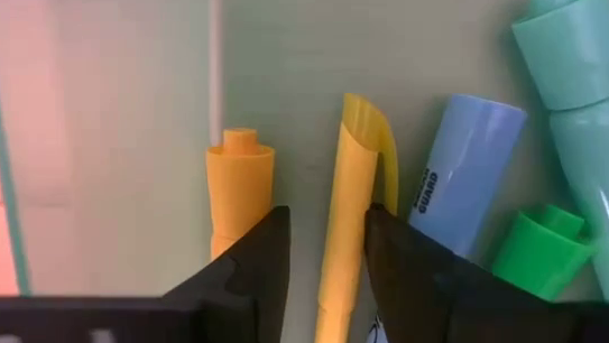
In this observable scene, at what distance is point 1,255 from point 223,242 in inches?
3.24

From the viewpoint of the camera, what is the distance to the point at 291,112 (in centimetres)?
9.8

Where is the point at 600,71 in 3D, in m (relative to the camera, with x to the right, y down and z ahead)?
(0.065, -0.022, 0.080)

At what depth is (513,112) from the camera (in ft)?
0.27

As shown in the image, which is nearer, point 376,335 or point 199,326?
point 199,326

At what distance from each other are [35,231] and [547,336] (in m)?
0.14

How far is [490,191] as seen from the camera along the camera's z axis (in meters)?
0.09

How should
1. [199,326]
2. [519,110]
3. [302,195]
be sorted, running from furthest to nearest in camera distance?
[302,195], [519,110], [199,326]

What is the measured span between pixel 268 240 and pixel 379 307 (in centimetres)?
3.7

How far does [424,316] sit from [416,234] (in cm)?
2.0

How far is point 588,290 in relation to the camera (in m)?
0.11

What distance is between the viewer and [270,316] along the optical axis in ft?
0.23

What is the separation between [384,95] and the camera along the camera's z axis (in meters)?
0.10

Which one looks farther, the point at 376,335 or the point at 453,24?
the point at 376,335

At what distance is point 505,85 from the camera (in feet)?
0.31

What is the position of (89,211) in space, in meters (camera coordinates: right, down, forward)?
(-0.068, 0.013, 0.111)

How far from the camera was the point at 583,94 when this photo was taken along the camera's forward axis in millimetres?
82

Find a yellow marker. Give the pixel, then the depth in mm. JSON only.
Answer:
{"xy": [348, 214], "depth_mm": 99}
